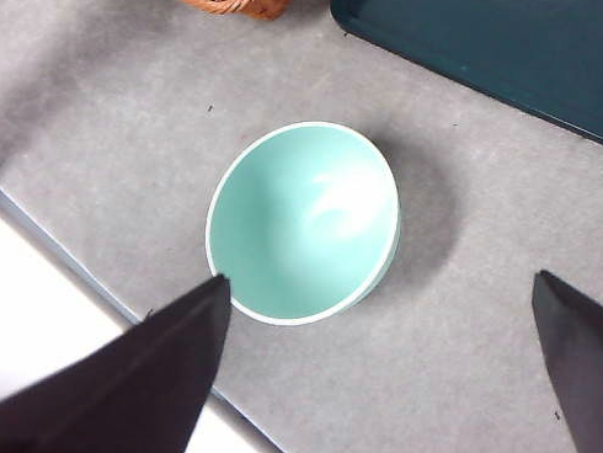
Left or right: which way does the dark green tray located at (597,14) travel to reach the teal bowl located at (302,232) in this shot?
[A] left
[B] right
A
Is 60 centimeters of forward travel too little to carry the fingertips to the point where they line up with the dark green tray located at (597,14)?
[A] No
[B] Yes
A
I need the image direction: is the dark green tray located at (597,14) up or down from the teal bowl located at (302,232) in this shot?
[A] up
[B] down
A
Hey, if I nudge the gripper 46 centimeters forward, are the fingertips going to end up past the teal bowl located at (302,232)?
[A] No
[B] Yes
B
